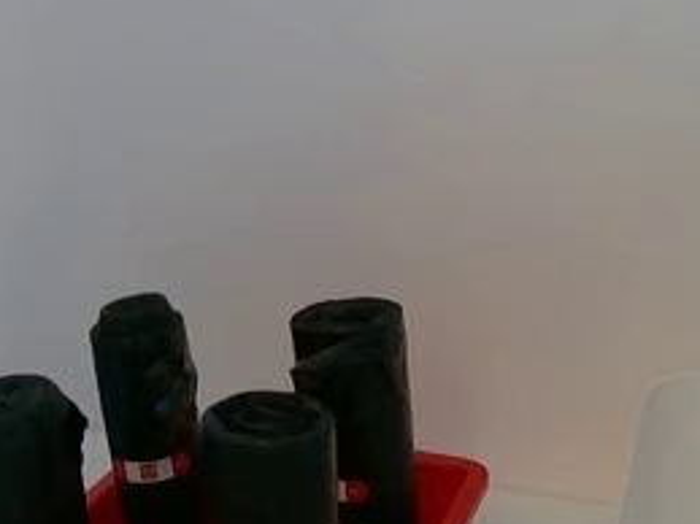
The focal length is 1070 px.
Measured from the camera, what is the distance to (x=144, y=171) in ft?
2.08

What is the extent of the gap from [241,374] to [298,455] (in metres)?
0.31

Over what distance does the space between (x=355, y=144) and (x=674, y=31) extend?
0.580 ft

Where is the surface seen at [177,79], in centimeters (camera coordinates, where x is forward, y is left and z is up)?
(60.6, 9.4, 10.0)

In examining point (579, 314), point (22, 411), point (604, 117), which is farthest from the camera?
point (579, 314)

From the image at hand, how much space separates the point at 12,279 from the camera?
0.70 m

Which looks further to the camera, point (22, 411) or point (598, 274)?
point (598, 274)

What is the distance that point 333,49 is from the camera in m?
0.57

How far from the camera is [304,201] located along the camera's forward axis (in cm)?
60.2

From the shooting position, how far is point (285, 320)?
0.63 metres

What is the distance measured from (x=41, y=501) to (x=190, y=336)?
0.28 metres

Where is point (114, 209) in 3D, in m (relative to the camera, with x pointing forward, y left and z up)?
(0.650, 0.137, 0.030)

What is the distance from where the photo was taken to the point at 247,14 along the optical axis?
1.895ft

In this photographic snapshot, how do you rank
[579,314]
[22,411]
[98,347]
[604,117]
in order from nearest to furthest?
[22,411]
[98,347]
[604,117]
[579,314]

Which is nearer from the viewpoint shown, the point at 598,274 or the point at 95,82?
the point at 598,274

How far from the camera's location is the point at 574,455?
0.59 metres

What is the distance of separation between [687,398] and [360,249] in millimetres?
204

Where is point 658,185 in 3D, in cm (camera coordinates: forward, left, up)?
(52.5, -15.5, 3.9)

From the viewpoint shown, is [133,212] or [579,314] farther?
[133,212]

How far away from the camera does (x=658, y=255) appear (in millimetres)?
537

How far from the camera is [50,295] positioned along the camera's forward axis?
2.267ft

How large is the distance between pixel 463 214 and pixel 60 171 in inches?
9.74

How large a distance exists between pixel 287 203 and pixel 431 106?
103mm
